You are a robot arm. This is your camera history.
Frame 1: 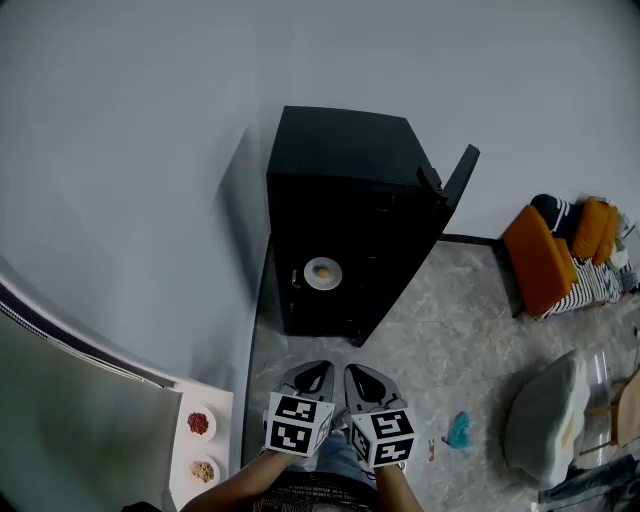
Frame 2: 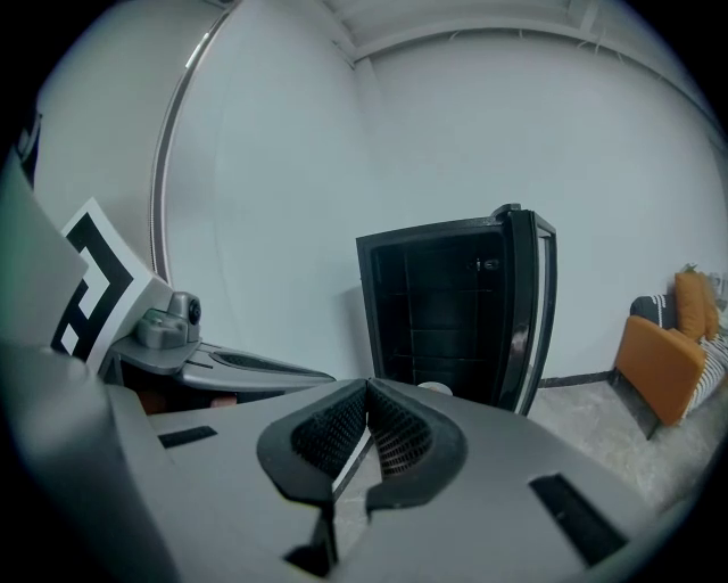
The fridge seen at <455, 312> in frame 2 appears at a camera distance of 0.655 m.
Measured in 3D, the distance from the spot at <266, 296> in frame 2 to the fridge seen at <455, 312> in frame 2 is 0.672 m.
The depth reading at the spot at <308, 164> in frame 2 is 0.501 m.
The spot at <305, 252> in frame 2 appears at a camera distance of 0.510 m.
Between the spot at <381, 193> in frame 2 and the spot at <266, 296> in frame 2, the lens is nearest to the spot at <266, 296> in frame 2.
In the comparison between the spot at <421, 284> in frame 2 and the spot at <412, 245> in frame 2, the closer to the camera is the spot at <412, 245> in frame 2.
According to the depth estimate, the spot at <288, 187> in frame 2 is 0.438 m from the camera.
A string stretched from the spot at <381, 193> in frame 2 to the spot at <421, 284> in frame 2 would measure 0.698 m.
